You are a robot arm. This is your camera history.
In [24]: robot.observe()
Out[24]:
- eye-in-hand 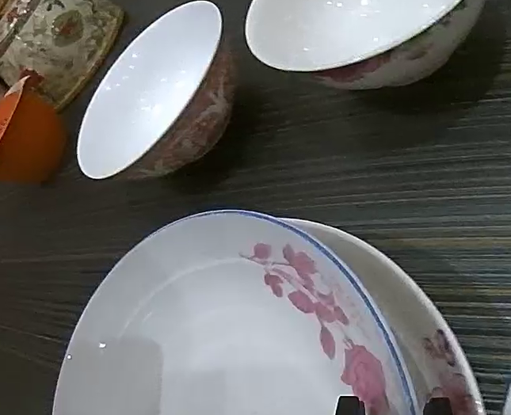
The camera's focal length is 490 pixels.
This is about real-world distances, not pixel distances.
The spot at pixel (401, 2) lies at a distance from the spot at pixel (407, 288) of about 5.4 inches.
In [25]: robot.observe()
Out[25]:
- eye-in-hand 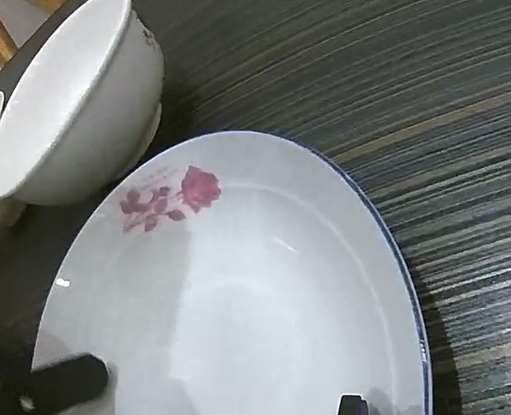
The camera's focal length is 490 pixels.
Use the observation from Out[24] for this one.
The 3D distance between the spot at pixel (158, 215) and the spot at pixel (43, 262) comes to 5.5 inches.
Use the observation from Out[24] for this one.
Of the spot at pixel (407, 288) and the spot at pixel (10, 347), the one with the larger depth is the spot at pixel (10, 347).
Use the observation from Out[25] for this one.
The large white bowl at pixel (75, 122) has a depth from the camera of 7.1 inches.
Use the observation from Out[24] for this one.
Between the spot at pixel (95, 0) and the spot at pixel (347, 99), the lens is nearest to the spot at pixel (347, 99).
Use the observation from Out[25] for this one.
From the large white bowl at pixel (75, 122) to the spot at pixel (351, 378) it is 5.4 inches.
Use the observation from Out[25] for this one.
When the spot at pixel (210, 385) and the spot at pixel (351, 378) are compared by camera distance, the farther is the spot at pixel (210, 385).
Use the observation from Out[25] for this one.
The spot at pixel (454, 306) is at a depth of 4.6 inches.
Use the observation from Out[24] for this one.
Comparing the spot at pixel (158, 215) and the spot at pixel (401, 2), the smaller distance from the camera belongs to the spot at pixel (401, 2).
